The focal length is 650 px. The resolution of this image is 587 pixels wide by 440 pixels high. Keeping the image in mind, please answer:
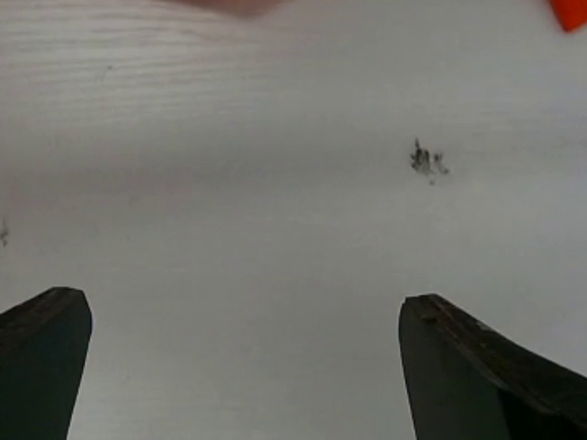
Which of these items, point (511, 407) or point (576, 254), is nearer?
point (511, 407)

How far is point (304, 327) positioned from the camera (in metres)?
0.306

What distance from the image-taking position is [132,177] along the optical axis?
11.39 inches

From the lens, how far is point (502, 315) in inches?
12.36

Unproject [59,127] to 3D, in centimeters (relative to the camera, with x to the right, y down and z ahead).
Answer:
(-10.3, -4.1, 28.3)

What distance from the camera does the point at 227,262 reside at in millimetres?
298

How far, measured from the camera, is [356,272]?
0.998 feet

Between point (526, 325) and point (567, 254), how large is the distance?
0.129ft

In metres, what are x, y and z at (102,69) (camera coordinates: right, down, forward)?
(-0.083, -0.066, 0.282)

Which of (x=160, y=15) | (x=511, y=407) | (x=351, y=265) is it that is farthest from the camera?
(x=351, y=265)

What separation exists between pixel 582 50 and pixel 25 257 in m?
0.269

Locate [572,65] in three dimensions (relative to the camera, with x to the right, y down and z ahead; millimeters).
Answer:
(126, -70, 300)

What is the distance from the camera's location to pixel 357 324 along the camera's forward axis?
30.8 cm

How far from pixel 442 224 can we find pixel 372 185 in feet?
0.124

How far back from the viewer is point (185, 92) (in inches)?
11.27

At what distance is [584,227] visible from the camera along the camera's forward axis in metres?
0.311

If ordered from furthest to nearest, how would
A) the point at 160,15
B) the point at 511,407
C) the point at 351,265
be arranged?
the point at 351,265 → the point at 160,15 → the point at 511,407

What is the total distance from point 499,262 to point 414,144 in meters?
0.070

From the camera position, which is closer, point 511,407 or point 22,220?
point 511,407

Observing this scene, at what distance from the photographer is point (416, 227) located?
0.998ft

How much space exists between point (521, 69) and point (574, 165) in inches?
2.04

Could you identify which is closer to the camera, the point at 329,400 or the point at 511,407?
the point at 511,407

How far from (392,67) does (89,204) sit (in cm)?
14.9
